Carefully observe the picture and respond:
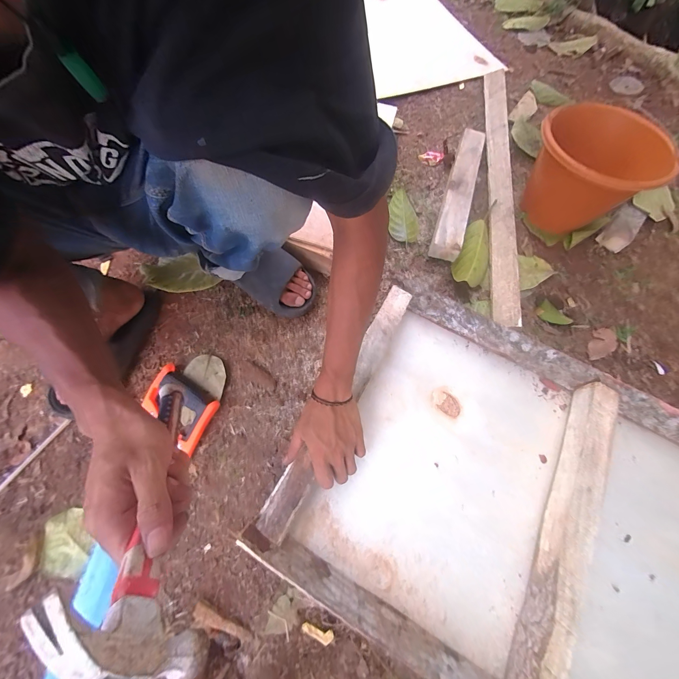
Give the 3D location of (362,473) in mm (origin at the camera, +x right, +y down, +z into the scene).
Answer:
(38, 218, 474)

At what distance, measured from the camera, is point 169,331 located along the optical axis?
564 mm

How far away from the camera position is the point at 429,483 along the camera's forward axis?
0.470 metres

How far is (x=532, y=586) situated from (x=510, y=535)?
0.200 feet

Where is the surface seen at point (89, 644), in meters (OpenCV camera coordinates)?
(-0.129, 0.158, 0.151)

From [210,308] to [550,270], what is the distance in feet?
2.372

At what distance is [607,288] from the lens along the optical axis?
63.7 cm

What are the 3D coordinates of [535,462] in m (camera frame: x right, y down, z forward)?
(0.327, 0.206, 0.487)

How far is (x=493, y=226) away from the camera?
679 millimetres

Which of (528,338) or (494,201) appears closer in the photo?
(528,338)

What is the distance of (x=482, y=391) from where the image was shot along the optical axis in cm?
52.9

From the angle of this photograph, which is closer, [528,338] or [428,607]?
[428,607]

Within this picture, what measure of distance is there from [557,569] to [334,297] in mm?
465

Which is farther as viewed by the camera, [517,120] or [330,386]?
[517,120]

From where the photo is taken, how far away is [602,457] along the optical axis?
17.03 inches

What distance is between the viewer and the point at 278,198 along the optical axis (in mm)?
214

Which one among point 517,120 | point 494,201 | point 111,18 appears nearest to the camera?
point 111,18

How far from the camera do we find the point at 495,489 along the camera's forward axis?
0.467 metres

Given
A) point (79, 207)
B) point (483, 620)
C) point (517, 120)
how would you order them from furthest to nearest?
point (517, 120)
point (483, 620)
point (79, 207)

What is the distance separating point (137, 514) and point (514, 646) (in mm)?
500

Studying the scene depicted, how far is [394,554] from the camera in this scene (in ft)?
1.422

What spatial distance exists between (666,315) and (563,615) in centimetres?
61.7

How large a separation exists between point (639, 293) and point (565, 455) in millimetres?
434
